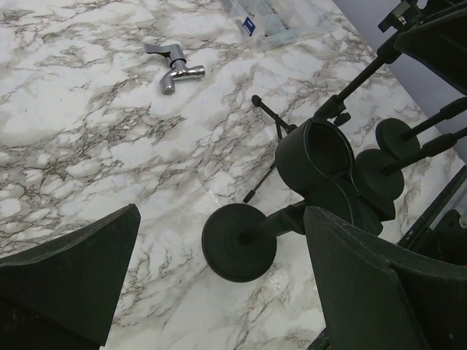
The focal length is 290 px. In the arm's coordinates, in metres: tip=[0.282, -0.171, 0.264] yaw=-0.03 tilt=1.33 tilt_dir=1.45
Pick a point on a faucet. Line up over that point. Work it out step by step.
Faucet: at (180, 72)
Going straight down, the gripper lands at: (166, 272)
Offset right in the picture ≈ -0.011 m (measured in the arm's xy plane; from this camera angle, the point appears right of the landing spot)
Offset up in the picture ≈ 0.305 m
Picture right, in the arm's axes = (cos(yaw), sin(yaw)) = (cos(-0.03), sin(-0.03)) = (1.000, -0.030)
Picture up, in the arm's axes = (-sin(yaw), cos(yaw)) = (0.030, 1.000)
Move = offset right * picture right + offset up * picture up = -0.011 * (1.000, -0.030) + 0.305 * (0.030, 1.000) = (-0.002, 0.305) m
New position = tip + move = (0.282, -0.171) + (-0.002, 0.305) = (0.280, 0.134) m
Distance to move = sqrt((-0.002)^2 + 0.305^2) = 0.305 m
Lined up before moving (within 0.02 m)? 0.305 >= 0.02, so no
